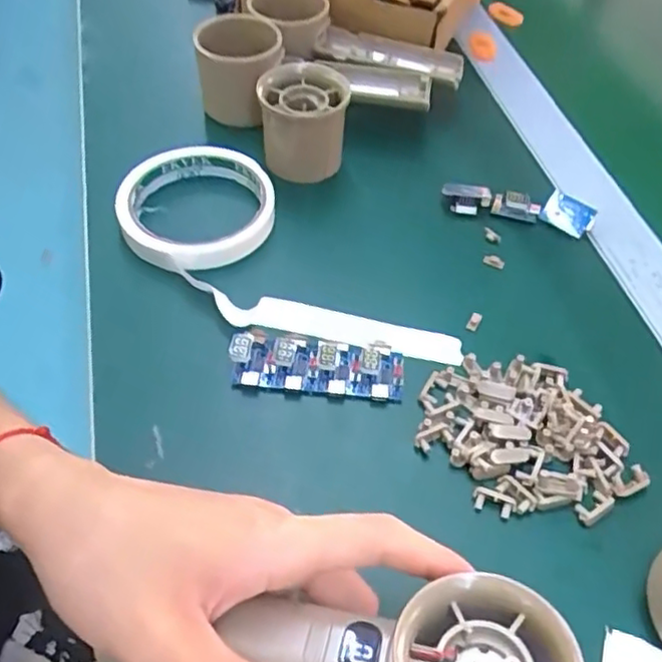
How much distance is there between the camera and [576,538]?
0.970 ft

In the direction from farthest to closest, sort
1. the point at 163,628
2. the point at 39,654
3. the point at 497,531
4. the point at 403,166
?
the point at 403,166 > the point at 39,654 > the point at 497,531 > the point at 163,628

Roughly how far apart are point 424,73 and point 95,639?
0.383m

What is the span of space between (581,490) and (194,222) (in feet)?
0.859

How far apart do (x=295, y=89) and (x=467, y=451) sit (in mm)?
241

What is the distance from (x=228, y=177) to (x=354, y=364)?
15.8 centimetres

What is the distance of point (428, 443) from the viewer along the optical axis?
31.4 centimetres

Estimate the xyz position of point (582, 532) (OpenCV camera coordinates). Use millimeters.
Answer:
(112, 90, 297)

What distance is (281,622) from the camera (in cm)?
23.3

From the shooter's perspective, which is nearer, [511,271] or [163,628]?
[163,628]

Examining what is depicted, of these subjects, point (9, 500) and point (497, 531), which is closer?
point (9, 500)

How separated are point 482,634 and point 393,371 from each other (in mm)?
141

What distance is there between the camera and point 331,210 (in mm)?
416

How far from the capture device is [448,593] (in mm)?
228

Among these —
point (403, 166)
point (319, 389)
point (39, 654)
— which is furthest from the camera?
point (403, 166)

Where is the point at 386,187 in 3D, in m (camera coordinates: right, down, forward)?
(0.036, -0.093, 0.426)

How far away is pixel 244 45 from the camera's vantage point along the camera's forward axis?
16.62 inches

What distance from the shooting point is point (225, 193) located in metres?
0.419

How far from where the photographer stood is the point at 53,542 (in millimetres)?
228

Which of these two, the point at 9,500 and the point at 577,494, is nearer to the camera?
the point at 9,500

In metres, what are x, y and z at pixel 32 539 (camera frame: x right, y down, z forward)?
(-0.105, 0.073, 0.234)

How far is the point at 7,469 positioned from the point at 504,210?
30.7 centimetres

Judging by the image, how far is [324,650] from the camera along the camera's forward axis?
226mm
